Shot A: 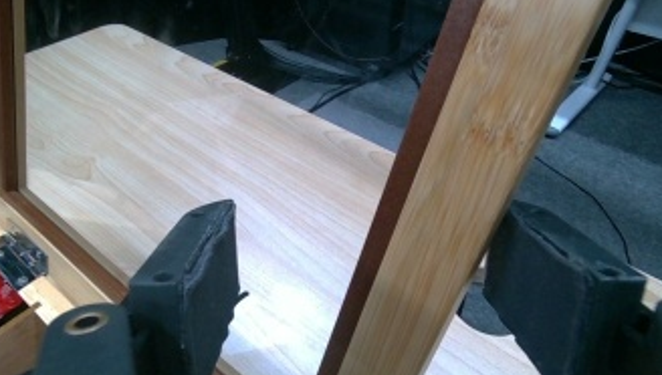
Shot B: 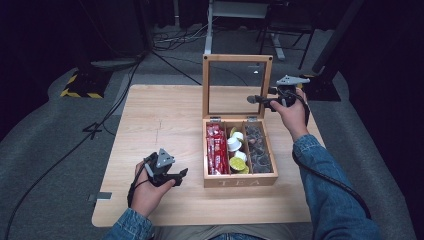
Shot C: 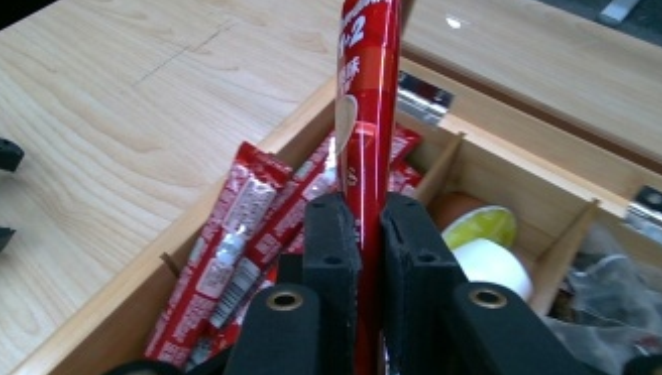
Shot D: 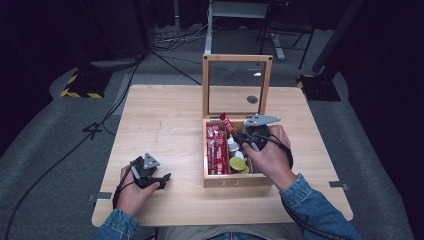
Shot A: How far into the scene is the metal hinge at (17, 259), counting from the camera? 20.1 cm
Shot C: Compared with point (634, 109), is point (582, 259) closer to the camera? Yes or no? yes
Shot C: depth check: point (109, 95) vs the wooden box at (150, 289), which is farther point (109, 95)
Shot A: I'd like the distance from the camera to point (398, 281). 9.8 cm
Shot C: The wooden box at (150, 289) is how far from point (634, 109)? 36.5 cm
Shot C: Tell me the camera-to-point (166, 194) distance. 29.1 cm
